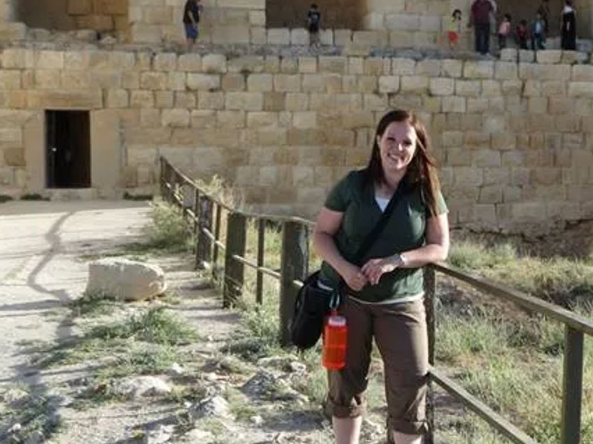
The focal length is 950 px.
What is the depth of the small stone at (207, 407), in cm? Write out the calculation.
Edge pixels: (189, 410), (230, 410)
Actual size ≈ 22.6 cm
Size in the image = 230 − 189 = 41 px
Distance = focal length × actual size / size in the image = 950 × 22.6 / 41 = 523.7 cm
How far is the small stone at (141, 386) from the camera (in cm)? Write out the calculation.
Edge pixels: (115, 391), (172, 383)
Actual size ≈ 33.8 cm
Size in the image = √((172 − 115)² + (391 − 383)²) = 58 px
Distance = focal length × actual size / size in the image = 950 × 33.8 / 58 = 553.6 cm
